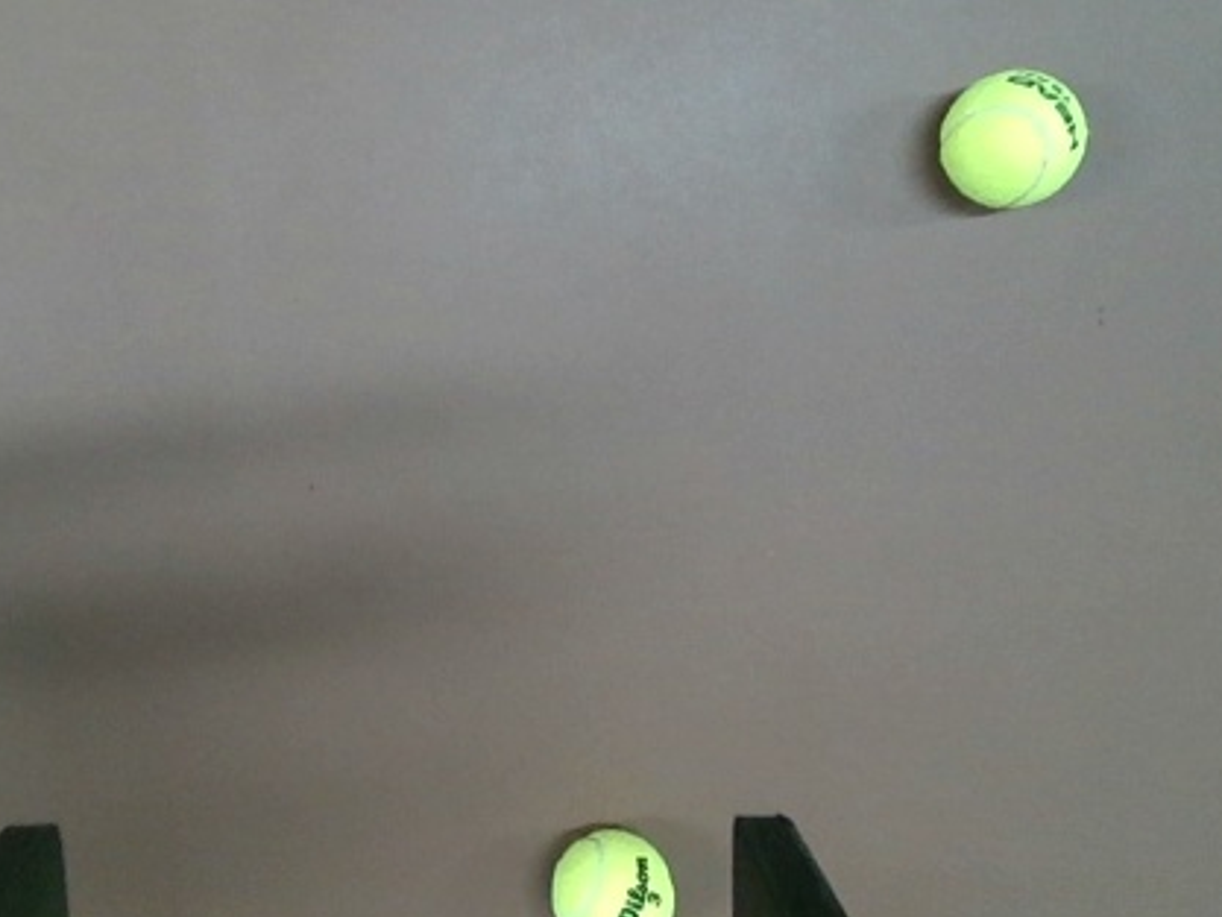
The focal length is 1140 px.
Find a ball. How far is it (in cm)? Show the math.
Location: (1012, 139)
Opposite edges: (942, 139), (1085, 139)
Size in pixels = 1085 - 942 = 143 px
True size ~ 6.6 cm
Depth = focal length * true size / size in pixels = 1140 * 6.6 / 143 = 52.6 cm
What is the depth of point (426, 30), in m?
0.590
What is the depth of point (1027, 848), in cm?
66.0
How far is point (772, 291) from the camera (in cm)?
61.0
